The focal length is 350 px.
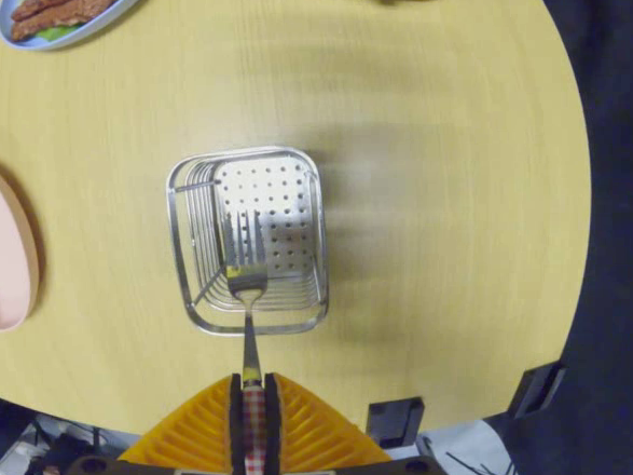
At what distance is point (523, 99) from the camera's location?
25.0 centimetres

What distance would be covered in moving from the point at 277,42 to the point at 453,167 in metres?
0.180

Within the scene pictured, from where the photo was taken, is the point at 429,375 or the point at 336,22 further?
the point at 429,375

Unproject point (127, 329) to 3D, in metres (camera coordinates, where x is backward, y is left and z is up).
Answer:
(-0.286, 0.177, -0.104)

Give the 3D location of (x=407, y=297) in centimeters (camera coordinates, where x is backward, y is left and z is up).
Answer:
(-28.5, -7.8, -5.8)

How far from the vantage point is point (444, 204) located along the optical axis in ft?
0.880

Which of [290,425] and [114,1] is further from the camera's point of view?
[114,1]

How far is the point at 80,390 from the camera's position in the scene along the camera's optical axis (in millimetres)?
303

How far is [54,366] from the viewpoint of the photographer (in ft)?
0.966

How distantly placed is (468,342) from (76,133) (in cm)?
42.6

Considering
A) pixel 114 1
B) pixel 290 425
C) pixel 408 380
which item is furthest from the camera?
pixel 408 380

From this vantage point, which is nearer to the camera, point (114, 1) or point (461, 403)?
point (114, 1)

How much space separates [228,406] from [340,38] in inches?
11.23

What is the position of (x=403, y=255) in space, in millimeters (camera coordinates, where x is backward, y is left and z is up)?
(-276, -71, -17)

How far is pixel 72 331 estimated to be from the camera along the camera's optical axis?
0.285 m

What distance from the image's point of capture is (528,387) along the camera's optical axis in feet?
1.004

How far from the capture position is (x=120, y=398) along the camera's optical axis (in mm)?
307

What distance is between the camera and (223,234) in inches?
10.20

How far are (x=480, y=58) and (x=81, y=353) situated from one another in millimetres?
516

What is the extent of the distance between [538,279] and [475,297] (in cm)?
7.8

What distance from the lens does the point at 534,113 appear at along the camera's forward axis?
25.3 centimetres

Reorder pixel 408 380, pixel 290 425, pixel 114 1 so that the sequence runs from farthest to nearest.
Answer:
pixel 408 380
pixel 114 1
pixel 290 425

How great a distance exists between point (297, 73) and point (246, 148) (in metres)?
0.079
